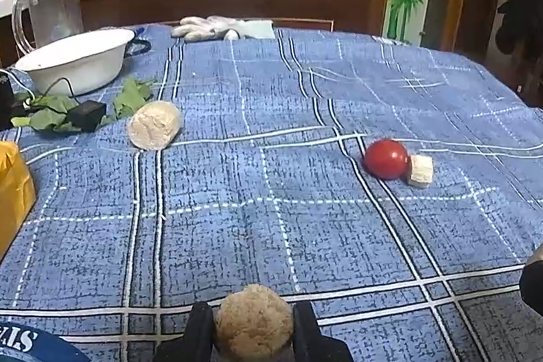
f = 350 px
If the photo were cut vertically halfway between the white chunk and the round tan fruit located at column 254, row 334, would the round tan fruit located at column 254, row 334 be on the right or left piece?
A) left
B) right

A) left

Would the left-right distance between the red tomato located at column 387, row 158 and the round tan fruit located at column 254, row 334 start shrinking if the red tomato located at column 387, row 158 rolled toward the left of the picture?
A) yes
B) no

A) yes

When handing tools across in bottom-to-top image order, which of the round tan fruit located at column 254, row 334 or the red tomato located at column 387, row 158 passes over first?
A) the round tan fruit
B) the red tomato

A) the round tan fruit

